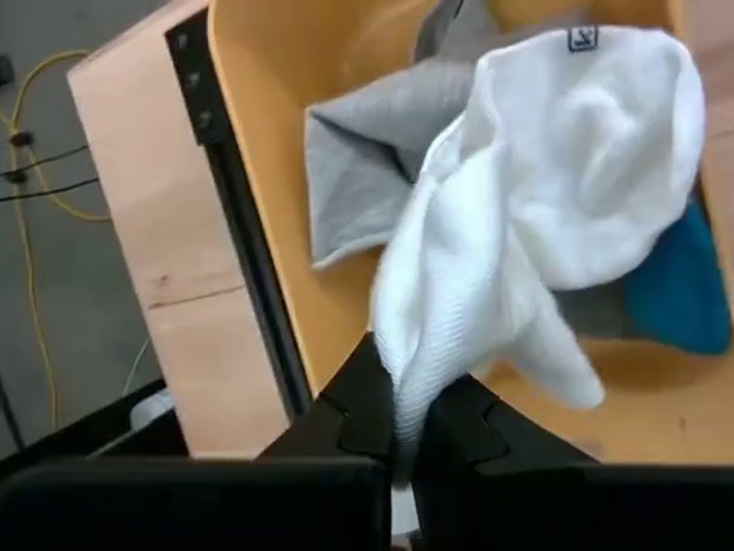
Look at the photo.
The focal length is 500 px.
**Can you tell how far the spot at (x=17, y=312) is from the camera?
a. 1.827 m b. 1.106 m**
a

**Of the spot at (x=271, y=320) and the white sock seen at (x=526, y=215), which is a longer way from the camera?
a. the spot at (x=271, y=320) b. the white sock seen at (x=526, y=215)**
a

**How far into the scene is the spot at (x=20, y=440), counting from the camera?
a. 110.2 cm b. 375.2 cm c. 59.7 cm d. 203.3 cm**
d

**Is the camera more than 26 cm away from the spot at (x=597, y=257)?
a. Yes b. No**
b

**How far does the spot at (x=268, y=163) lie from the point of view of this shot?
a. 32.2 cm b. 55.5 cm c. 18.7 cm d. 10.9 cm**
c

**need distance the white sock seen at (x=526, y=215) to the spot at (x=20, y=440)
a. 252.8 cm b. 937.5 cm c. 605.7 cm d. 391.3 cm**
a

